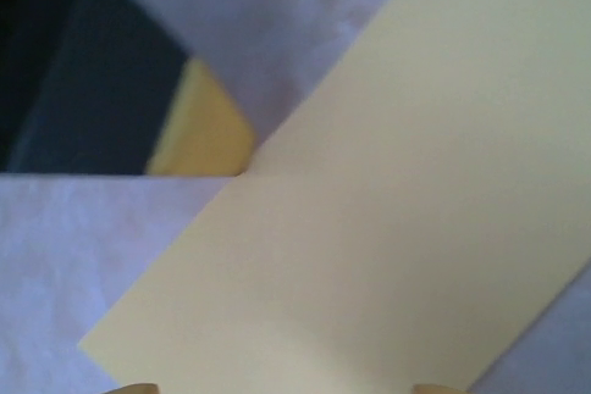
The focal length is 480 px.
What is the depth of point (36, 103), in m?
0.12
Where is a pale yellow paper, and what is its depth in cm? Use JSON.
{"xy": [491, 131], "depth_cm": 14.6}
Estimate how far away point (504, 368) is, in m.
0.13
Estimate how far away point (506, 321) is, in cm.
13.6
